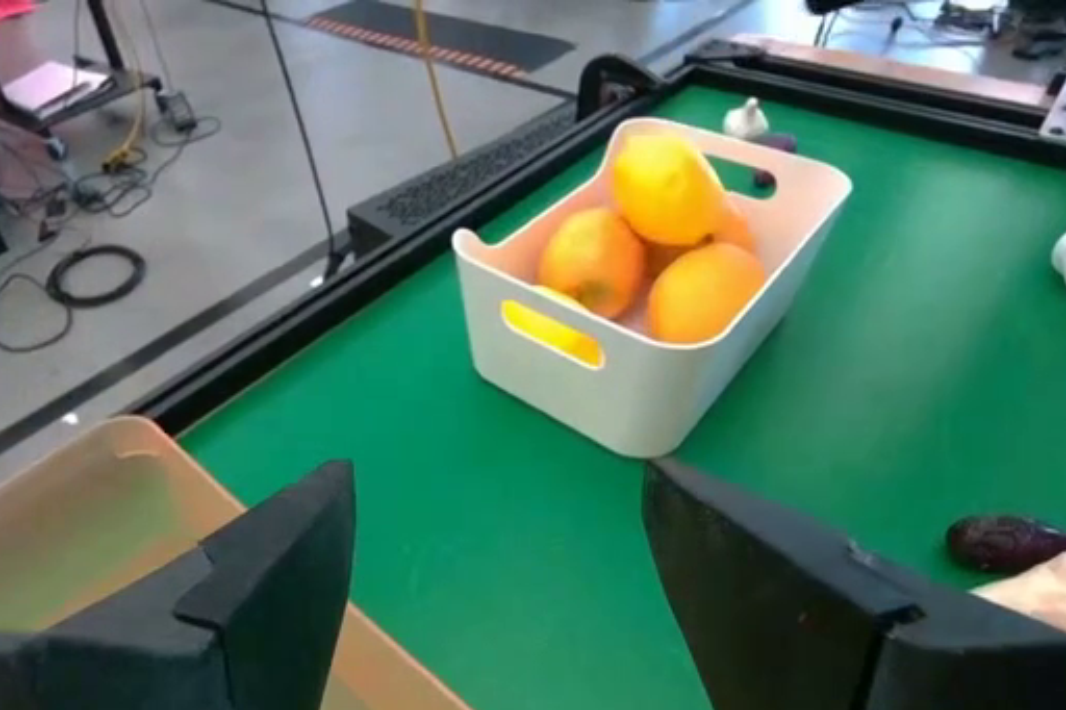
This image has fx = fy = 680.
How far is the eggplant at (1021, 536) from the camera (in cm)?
27.7
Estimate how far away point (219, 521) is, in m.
0.26
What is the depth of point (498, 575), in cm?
29.0
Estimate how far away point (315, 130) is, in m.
2.56
